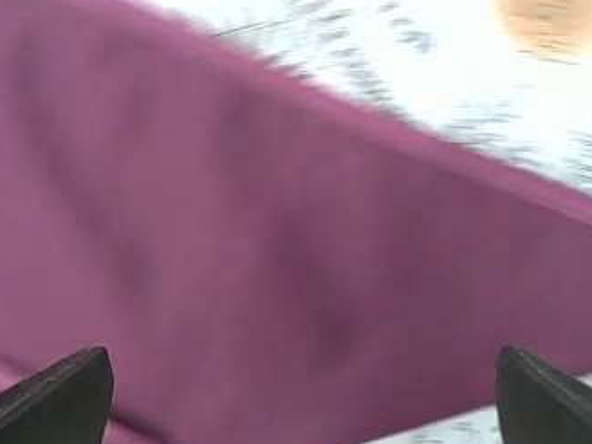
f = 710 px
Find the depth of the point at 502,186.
21.5 centimeters
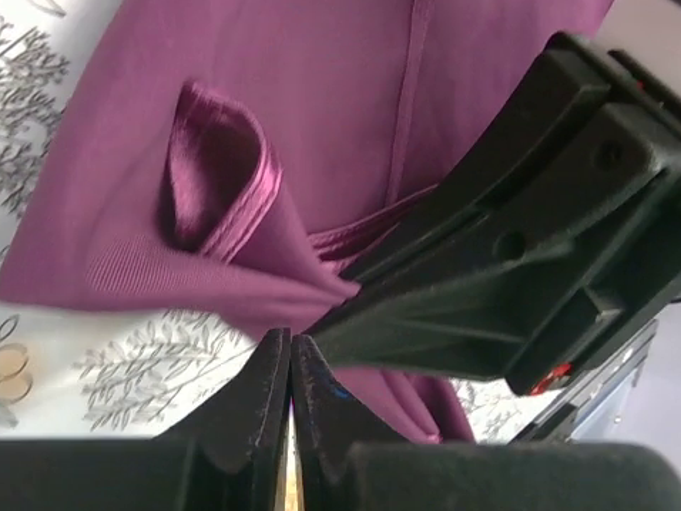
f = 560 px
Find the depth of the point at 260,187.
12.9 centimeters
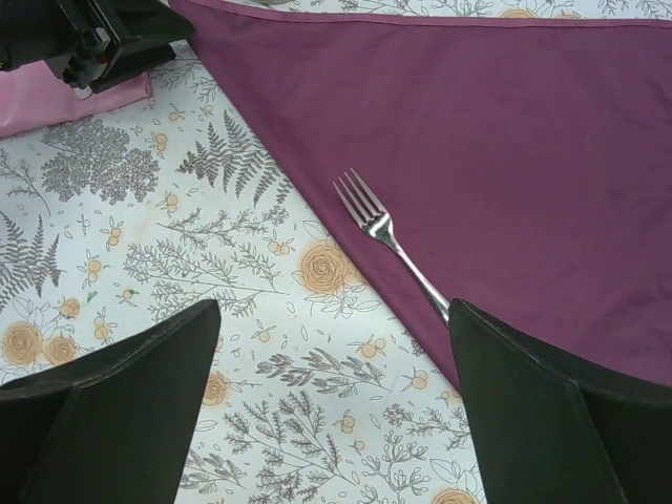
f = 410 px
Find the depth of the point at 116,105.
38.5 centimeters
